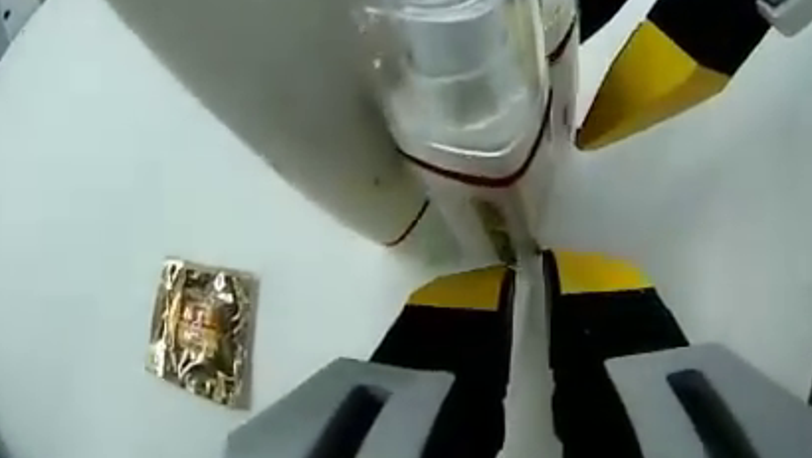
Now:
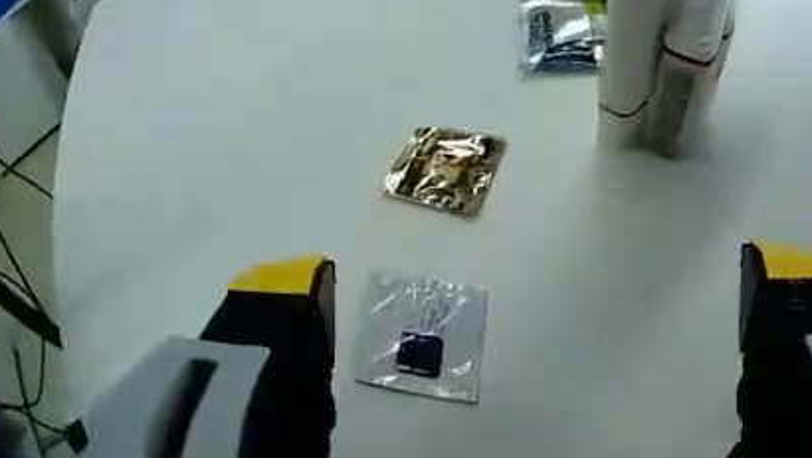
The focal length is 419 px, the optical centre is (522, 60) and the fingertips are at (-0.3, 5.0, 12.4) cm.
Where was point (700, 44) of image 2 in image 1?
[474, 136]
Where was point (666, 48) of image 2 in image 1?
[405, 152]
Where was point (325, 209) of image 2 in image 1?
[99, 415]
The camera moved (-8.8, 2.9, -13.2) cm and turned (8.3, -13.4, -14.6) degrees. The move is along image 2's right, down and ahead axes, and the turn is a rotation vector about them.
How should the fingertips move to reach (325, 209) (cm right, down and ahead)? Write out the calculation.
In image 1: (99, 415)
Lens distortion: too large to triangulate
Depth by eye ≈ 23.0 cm
Right of the camera ≈ -12.3 cm
Down from the camera ≈ 9.3 cm
Offset = (right, down, depth) − fingertips = (-12.3, 9.3, 23.0) − (-0.3, 5.0, 12.4) = (-12.0, 4.3, 10.6) cm
Would the fingertips close on that exact spot? no
